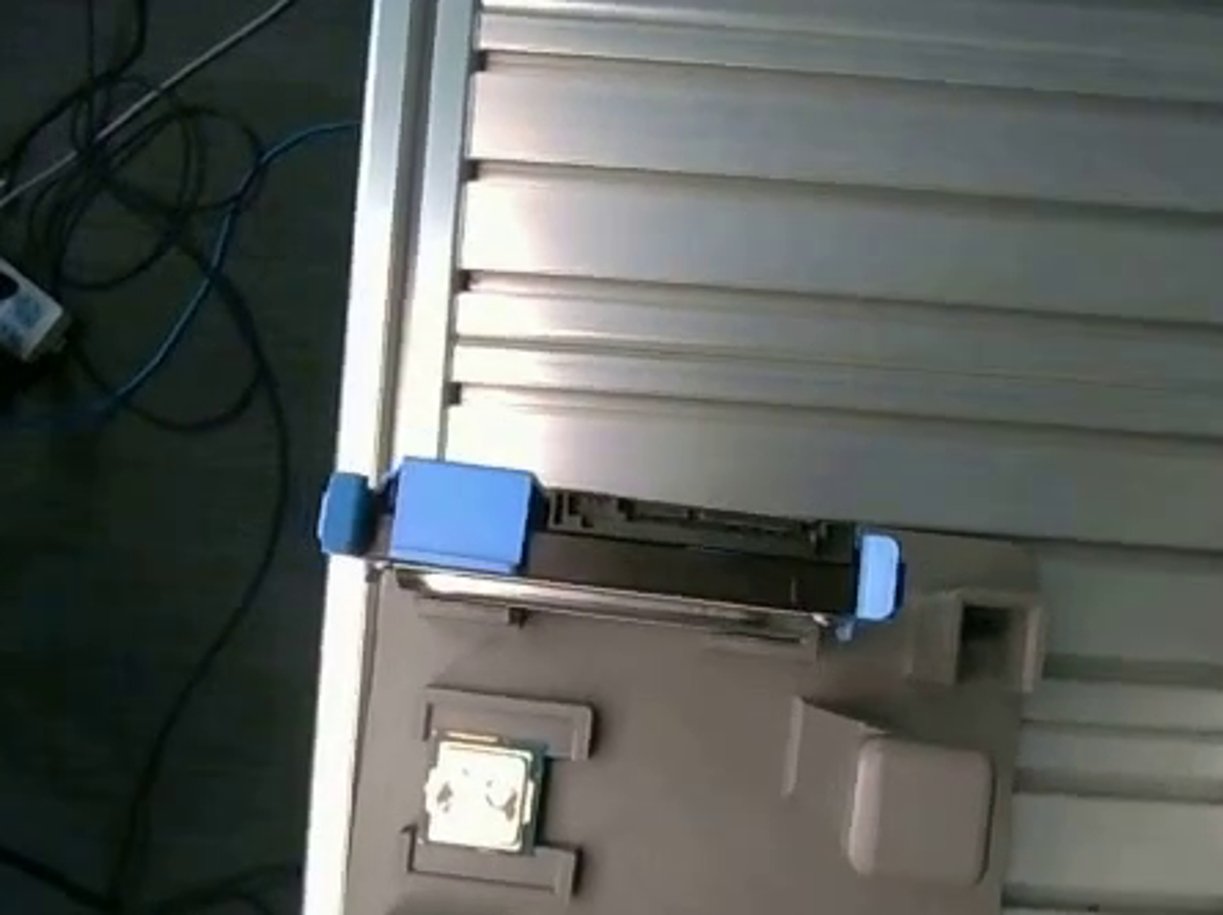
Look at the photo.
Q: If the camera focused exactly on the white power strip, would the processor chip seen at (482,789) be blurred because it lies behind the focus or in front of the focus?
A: in front of the focus
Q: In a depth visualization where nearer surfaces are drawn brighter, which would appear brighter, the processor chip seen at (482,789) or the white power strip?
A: the processor chip
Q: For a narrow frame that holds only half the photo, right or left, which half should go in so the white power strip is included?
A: left
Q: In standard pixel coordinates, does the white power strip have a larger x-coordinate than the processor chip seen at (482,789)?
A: no
